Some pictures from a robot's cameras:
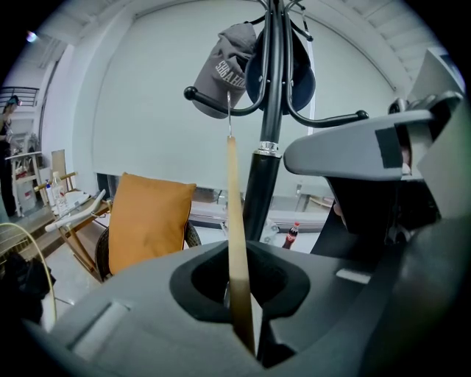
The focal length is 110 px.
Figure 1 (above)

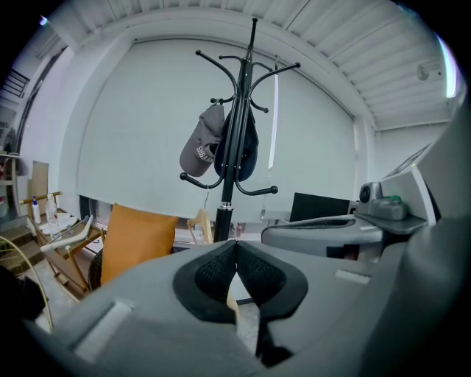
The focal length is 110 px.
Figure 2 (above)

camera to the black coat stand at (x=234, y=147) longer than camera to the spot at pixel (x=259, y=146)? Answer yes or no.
No
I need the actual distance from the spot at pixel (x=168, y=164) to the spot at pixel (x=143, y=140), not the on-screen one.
About 277 mm
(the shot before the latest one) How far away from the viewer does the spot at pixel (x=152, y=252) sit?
About 336 mm
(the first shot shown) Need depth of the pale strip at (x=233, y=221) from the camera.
About 98 mm
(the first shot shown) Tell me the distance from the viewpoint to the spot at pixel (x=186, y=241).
About 453 mm
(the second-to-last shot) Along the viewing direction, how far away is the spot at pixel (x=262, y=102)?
About 153 mm
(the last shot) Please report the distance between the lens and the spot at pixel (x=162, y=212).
About 692 mm
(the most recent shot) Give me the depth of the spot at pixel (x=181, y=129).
About 692 mm
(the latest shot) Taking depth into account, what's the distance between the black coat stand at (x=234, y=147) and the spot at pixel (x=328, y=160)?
About 1354 mm
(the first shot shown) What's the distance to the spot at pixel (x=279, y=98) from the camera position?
About 143 mm
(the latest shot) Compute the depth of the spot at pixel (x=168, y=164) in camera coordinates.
About 687 mm
